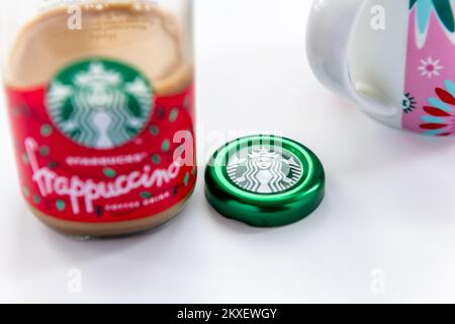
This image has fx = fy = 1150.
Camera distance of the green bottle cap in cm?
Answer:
~42.4 centimeters
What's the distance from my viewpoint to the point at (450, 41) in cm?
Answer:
~42.7 centimeters
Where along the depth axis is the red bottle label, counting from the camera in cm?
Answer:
~37.9 centimeters
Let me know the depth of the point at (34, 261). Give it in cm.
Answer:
~40.3 centimeters
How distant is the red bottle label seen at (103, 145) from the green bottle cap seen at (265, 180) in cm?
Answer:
~7.2 centimeters
